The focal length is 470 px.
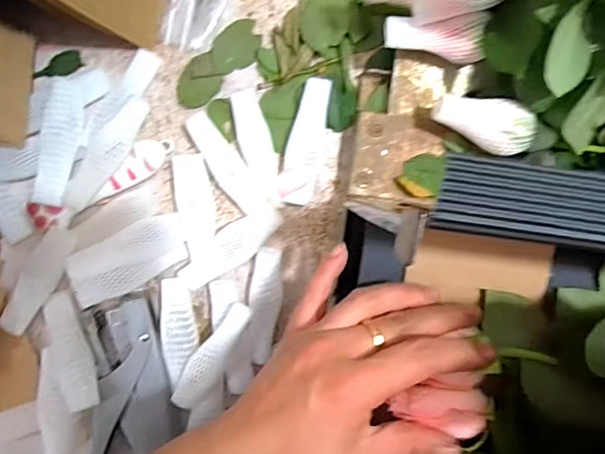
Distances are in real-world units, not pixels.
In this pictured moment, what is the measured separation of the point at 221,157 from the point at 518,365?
0.764ft

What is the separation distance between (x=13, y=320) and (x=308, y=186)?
241mm

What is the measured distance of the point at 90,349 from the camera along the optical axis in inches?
13.26

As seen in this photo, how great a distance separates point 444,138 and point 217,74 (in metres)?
0.173

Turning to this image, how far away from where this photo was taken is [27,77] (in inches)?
12.64

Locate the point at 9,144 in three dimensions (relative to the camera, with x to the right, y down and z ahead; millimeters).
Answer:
(-203, -57, 318)

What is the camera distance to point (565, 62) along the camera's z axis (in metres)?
0.277

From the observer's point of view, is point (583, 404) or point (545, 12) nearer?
point (583, 404)

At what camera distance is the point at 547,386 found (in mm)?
252

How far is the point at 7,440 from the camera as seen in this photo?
0.355 meters

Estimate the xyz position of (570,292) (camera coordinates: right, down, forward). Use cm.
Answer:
(15.1, 3.7, 27.4)

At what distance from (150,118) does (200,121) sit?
0.135 ft

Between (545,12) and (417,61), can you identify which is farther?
(417,61)

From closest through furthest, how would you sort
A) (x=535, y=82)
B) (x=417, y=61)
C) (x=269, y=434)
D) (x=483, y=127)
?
(x=269, y=434) < (x=535, y=82) < (x=483, y=127) < (x=417, y=61)

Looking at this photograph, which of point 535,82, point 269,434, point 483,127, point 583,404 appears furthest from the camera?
point 483,127

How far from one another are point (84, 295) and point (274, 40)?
236 millimetres

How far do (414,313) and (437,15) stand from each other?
19.0 cm

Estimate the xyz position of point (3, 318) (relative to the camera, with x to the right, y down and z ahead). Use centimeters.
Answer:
(-22.1, 6.8, 33.9)

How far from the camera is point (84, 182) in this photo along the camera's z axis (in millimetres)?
330

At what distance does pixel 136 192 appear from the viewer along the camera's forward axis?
34.6 cm

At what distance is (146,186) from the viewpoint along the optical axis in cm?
34.5

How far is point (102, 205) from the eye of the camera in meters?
0.339

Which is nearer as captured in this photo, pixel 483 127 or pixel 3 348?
pixel 483 127
